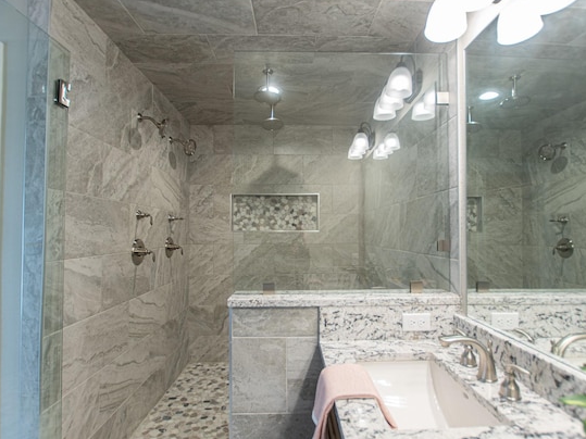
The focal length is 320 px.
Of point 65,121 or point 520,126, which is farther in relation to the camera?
point 65,121

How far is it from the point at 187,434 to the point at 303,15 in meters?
2.69

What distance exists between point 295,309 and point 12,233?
4.21ft

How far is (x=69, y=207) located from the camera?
1.64 metres

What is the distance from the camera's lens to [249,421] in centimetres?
152

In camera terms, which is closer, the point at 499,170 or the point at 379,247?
the point at 499,170

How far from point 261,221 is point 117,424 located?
159 cm

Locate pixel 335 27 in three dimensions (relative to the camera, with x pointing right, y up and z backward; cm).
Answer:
(24, 108, -177)

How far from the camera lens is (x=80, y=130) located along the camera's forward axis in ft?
5.61

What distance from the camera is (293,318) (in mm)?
1517

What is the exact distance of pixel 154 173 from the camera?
2656mm

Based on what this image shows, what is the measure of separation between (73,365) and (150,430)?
0.95 meters

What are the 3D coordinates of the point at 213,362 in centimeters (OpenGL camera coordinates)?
(-85, -153, -341)

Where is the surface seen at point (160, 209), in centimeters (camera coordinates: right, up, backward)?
(-113, 9, -275)

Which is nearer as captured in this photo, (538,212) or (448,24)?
(538,212)

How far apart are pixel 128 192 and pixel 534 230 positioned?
7.52 feet

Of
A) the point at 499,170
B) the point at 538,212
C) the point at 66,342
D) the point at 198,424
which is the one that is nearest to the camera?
the point at 538,212

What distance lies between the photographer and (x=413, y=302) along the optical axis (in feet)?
4.93

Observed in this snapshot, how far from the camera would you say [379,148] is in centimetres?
184

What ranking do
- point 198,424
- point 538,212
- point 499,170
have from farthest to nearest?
point 198,424 → point 499,170 → point 538,212

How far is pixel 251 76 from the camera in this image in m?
1.81

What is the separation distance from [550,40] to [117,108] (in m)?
2.25

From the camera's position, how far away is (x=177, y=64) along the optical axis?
2.27 m
